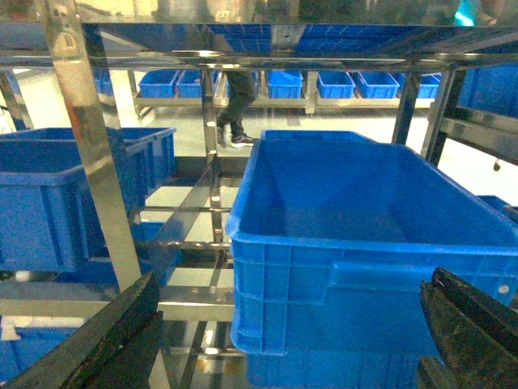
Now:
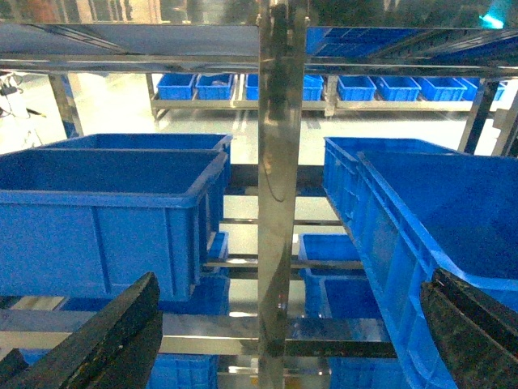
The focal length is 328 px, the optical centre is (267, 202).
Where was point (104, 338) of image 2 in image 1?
on the gripper
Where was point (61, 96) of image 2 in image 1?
[8, 93]
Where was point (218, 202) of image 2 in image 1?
[134, 188]
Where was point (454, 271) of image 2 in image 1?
[231, 230]
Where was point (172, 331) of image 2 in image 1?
[52, 296]
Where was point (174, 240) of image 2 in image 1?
[54, 215]
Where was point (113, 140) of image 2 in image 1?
[62, 134]
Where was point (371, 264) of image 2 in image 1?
hidden
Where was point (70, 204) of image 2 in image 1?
out of view
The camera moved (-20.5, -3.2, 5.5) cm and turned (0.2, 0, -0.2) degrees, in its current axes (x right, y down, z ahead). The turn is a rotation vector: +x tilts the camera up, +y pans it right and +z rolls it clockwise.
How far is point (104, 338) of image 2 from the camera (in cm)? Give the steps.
Match in image 1: it moves with the camera, so can't triangulate
Depth by eye ≈ 7.0 cm
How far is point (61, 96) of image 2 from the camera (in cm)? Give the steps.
Match in image 1: (8, 93)
Lens distortion: small
Corrected for the turn = (8, 93) rotated by (-0.2, 0, 0.2) degrees = (9, 93)
Shift in x = 9 - 61 = -52 px
Pixels from centre = 9 - 267 = -258 px
Depth = (focal length · move right - pixels from centre · move ahead) / shift = (328 · (-20.5) - (-258) · 5.5) / (-52) = (-6724 - (-1419)) / (-52) = -5305 / (-52) = 102.0 cm
